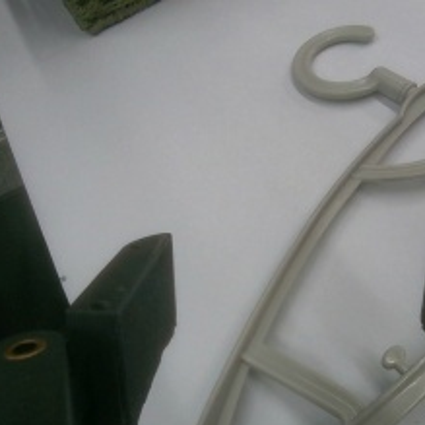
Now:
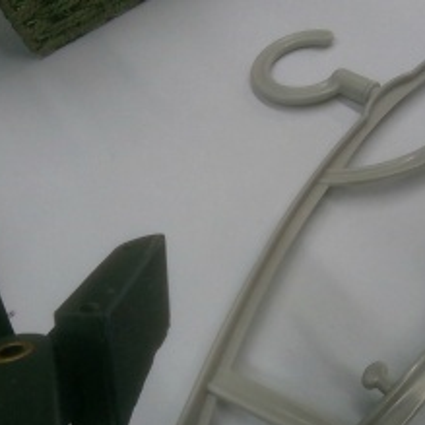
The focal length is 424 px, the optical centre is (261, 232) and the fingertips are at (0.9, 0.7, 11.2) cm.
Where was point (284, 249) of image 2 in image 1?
[316, 237]
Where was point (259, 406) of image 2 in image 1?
[287, 377]
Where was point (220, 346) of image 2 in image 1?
[254, 321]
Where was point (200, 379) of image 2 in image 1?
[235, 349]
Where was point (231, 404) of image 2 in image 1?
[262, 373]
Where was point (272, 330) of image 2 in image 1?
[302, 311]
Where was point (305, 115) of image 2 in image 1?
[343, 110]
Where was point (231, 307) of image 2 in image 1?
[266, 287]
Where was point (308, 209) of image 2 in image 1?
[340, 201]
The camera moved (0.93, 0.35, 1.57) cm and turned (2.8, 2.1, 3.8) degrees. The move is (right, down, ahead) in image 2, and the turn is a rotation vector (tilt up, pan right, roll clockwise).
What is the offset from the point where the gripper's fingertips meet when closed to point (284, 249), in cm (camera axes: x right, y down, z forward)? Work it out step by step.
In image 1: (316, 237)
Lens distortion: small
Without the rotation = (316, 237) rotated by (-2.8, -2.1, -3.8) degrees = (301, 255)
Parallax in x = 301 − 284 = 17 px
Pixels from centre = 301 − 261 = 40 px
Depth = (focal length × move right − pixels from centre × move ahead) ÷ parallax = (424 × 0.93 − 40 × 1.57) ÷ 17 = (394.32 − 62.8) ÷ 17 = 331.52 ÷ 17 = 19.5 cm
Right of the camera = (x − centre x) × depth ÷ focal length = (284 − 261) × 19.5 ÷ 424 = 1.1 cm
Down from the camera = (y − centre y) × depth ÷ focal length = (249 − 232) × 19.5 ÷ 424 = 0.8 cm
From the fingertips = (right, down, depth) − fingertips = (1.1, 0.8, 19.5) − (0.9, 0.7, 11.2) = (0.2, 0.1, 8.3) cm
Between the fingers? no
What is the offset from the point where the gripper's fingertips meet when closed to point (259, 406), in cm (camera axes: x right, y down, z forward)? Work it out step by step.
In image 1: (287, 377)
Lens distortion: small
Without the rotation = (287, 377) rotated by (-2.8, -2.1, -3.8) degrees = (282, 399)
Parallax in x = 282 − 259 = 23 px
Pixels from centre = 282 − 261 = 21 px
Depth = (focal length × move right − pixels from centre × move ahead) ÷ parallax = (424 × 0.93 − 21 × 1.57) ÷ 23 = (394.32 − 32.97) ÷ 23 = 361.35 ÷ 23 = 15.7 cm
Right of the camera = (x − centre x) × depth ÷ focal length = (259 − 261) × 15.7 ÷ 424 = -0.1 cm
Down from the camera = (y − centre y) × depth ÷ focal length = (406 − 232) × 15.7 ÷ 424 = 6.4 cm
From the fingertips = (right, down, depth) − fingertips = (-0.1, 6.4, 15.7) − (0.9, 0.7, 11.2) = (-1.0, 5.7, 4.5) cm
Between the fingers? no
